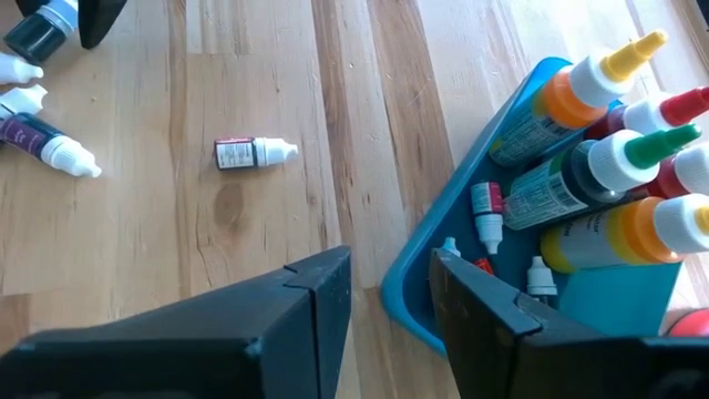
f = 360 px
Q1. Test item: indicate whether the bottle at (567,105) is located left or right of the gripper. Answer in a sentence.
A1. I'm going with right.

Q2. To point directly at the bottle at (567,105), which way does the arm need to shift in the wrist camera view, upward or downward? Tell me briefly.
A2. Up, in its own frame.

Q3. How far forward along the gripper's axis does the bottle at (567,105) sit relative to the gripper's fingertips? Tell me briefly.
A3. Approx. 10.4 centimetres.

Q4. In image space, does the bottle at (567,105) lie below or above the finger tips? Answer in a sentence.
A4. In the picture, the bottle at (567,105) is above the finger tips.

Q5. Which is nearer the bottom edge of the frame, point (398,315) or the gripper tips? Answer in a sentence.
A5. Point (398,315) is closer to the bottom edge than the gripper tips.

